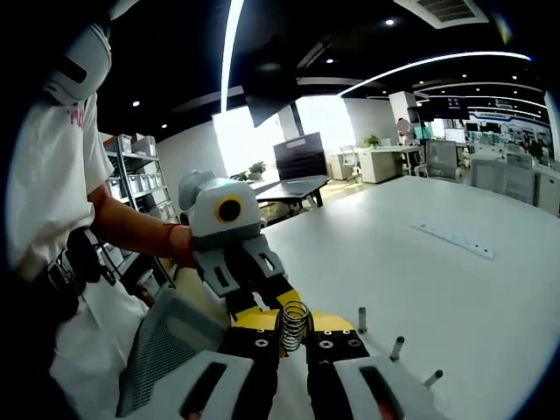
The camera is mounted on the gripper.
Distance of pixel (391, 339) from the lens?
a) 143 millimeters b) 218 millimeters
b
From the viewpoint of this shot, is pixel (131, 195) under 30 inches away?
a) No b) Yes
a
